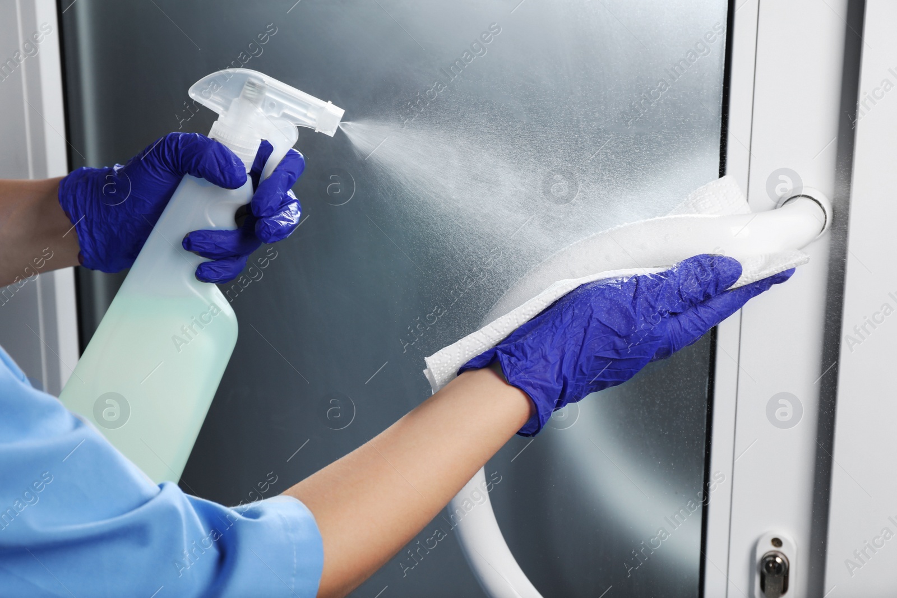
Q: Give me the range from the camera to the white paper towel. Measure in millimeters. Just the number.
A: 488
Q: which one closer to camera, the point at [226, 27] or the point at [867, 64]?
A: point at [867, 64]
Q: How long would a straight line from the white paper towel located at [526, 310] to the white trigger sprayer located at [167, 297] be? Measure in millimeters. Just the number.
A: 232
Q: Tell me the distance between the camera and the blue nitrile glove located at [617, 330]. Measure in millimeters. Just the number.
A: 477
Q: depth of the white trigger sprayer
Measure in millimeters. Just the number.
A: 514
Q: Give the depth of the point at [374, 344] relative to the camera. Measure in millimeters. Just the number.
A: 640
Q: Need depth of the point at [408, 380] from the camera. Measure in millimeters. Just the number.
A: 639
